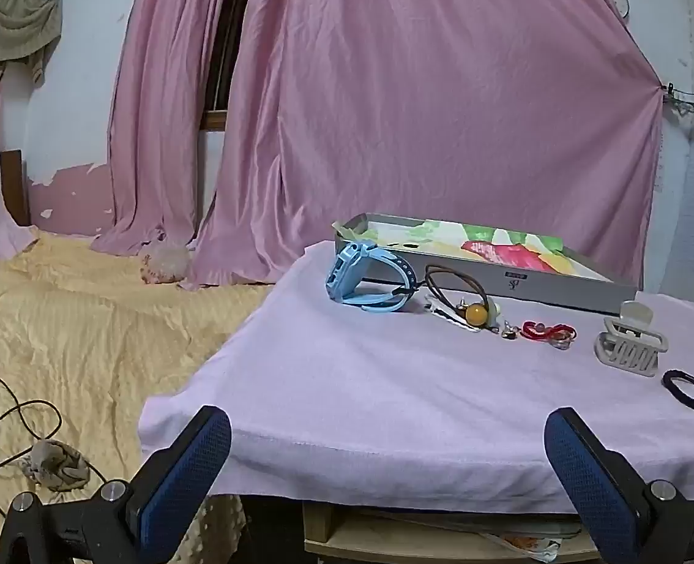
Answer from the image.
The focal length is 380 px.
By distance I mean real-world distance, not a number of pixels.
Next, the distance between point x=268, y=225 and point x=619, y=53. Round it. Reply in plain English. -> I'd say 54 inches.
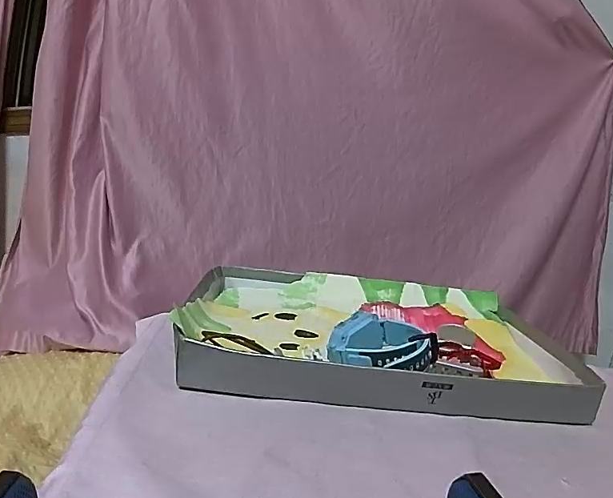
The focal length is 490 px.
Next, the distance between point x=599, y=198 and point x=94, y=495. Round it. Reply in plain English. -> I'd say 57 inches.
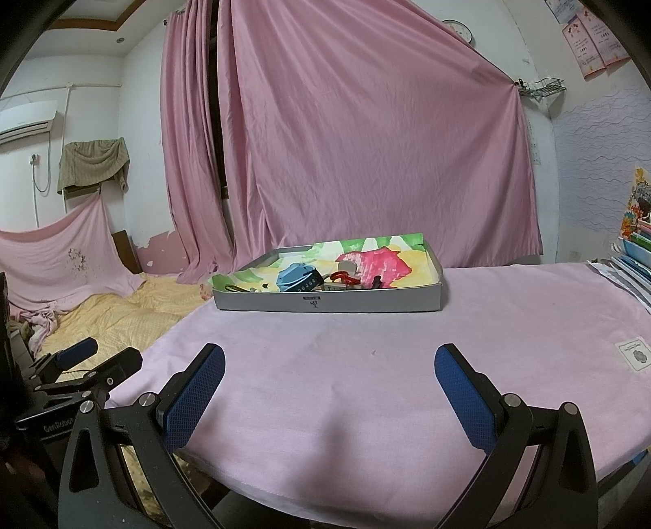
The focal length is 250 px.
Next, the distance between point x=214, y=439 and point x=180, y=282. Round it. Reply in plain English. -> I'd say 73 inches.
